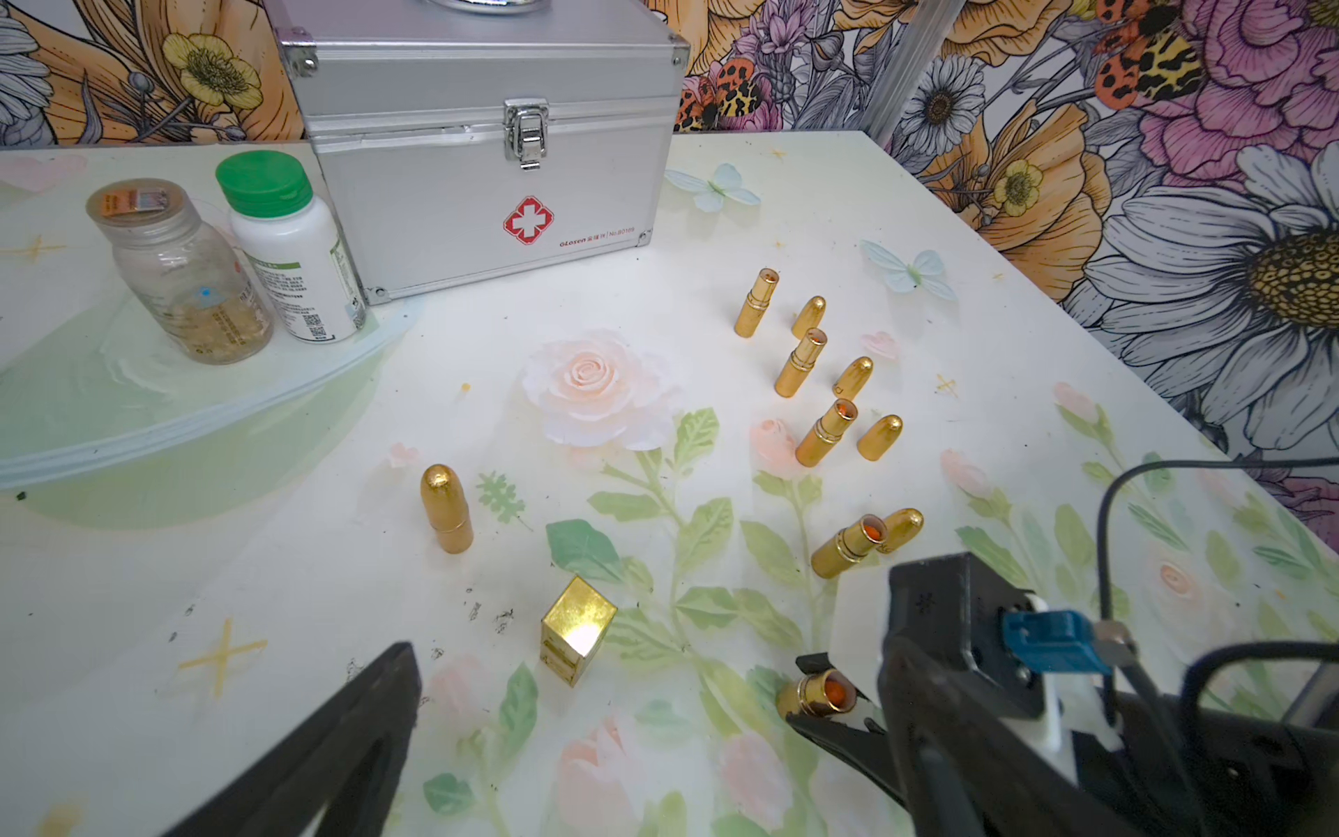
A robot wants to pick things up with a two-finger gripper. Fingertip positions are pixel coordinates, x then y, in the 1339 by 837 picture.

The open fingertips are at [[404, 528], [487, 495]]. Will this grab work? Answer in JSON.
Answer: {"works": true}

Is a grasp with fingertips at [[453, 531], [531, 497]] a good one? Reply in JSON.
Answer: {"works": false, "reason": "finger_hits_object"}

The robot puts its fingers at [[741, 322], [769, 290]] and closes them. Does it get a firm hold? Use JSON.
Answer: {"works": true}

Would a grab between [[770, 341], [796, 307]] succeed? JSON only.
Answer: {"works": false, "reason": "misses"}

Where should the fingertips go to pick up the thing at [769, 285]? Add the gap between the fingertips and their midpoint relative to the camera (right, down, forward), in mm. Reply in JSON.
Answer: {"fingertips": [[734, 295], [776, 315]], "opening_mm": 39, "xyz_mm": [86, -79, 403]}

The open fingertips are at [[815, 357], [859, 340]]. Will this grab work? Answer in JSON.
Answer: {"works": false, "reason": "misses"}

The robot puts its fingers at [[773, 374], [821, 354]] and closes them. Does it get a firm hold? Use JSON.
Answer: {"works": true}

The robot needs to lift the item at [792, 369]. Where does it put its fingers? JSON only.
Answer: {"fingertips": [[778, 352], [820, 379]]}

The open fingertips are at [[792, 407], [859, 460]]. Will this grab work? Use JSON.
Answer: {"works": true}

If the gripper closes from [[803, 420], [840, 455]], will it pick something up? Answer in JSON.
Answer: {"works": true}

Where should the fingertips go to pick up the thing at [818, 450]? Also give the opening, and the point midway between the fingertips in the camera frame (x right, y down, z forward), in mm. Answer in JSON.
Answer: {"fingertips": [[801, 416], [847, 455]], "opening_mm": 40, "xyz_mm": [120, 21, 335]}

